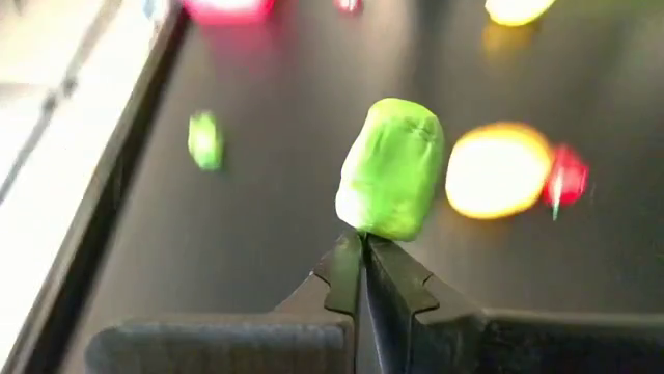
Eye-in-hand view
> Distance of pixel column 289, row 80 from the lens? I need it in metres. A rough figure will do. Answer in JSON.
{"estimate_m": 0.39}
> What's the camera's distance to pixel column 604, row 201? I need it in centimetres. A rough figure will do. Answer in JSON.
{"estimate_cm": 28}
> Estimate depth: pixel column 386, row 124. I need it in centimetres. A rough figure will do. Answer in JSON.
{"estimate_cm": 10}
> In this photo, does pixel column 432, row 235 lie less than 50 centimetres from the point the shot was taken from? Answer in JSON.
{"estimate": true}
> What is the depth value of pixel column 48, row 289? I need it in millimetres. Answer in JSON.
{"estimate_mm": 275}
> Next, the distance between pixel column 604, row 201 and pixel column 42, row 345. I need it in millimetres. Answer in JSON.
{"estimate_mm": 462}
